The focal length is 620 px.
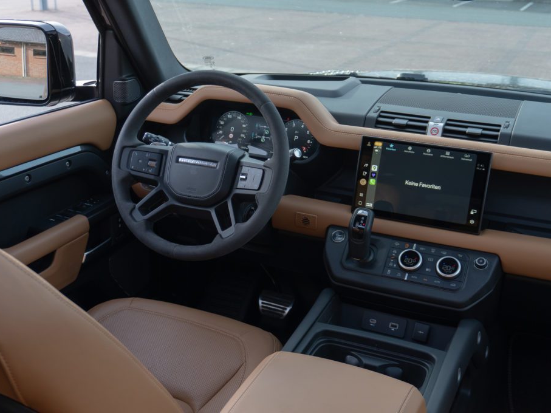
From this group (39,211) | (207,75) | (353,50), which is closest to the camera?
(207,75)

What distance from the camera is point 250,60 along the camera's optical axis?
116 inches

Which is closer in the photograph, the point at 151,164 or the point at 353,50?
the point at 151,164

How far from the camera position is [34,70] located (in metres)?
2.25

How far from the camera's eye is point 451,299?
79.3 inches

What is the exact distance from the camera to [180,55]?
2.86 metres

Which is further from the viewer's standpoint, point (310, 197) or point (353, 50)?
point (353, 50)

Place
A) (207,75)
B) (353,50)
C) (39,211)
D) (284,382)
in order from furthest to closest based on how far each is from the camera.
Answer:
(353,50)
(39,211)
(207,75)
(284,382)

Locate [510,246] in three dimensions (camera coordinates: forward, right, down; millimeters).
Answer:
(2042, 775, 131)

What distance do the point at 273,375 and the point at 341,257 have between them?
915 mm

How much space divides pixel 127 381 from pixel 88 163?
1.69m

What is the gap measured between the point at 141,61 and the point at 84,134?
438 millimetres

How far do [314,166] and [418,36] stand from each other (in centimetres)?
99

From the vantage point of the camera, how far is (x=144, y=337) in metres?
1.94

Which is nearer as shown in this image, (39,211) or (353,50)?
(39,211)

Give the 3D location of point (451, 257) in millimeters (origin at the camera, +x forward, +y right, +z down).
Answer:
(2072, 588, 169)

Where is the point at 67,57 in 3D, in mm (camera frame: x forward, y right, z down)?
(2272, -758, -542)

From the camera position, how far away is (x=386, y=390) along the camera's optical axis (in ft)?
4.29

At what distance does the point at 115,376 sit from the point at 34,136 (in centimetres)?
151

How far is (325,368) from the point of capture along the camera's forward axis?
1.38 meters

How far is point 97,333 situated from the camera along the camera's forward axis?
2.80 feet

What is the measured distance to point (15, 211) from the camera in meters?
2.13

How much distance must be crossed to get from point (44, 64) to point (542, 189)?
179 centimetres
